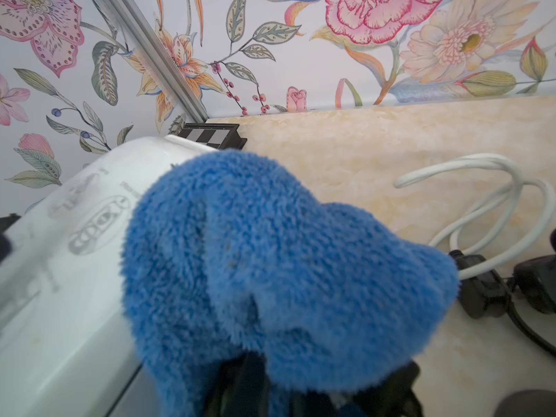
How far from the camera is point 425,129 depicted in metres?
0.34

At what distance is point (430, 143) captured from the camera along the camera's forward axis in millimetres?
326

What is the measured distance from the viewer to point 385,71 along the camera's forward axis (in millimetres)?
374

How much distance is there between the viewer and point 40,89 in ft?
1.16

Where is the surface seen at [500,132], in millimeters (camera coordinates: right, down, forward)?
(289, -92, 299)

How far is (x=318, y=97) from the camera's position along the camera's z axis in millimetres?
450

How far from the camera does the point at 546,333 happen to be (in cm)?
19.7

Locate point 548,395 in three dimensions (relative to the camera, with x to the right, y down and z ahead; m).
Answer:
(0.200, 0.128, 0.177)

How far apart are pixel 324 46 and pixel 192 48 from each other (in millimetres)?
267

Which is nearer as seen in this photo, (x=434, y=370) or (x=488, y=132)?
(x=434, y=370)

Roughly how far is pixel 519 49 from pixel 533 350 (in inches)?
13.32

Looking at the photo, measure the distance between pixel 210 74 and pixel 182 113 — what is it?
0.13 m

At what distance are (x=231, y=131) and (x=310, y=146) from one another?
0.500 ft

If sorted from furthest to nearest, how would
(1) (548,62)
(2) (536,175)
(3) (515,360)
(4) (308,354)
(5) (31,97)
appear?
(5) (31,97) → (1) (548,62) → (2) (536,175) → (3) (515,360) → (4) (308,354)

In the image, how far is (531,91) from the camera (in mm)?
335

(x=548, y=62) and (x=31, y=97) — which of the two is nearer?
(x=548, y=62)

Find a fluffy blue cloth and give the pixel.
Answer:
[277,260]

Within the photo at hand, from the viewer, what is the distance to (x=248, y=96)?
505 millimetres
